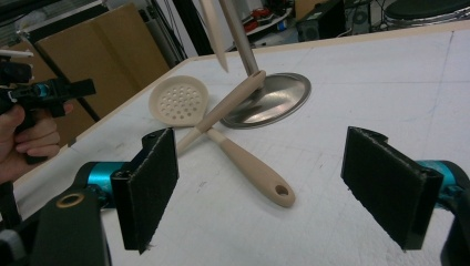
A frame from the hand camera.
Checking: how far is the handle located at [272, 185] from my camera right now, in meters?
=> 0.209
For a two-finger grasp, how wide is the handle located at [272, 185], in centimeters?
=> 2.1
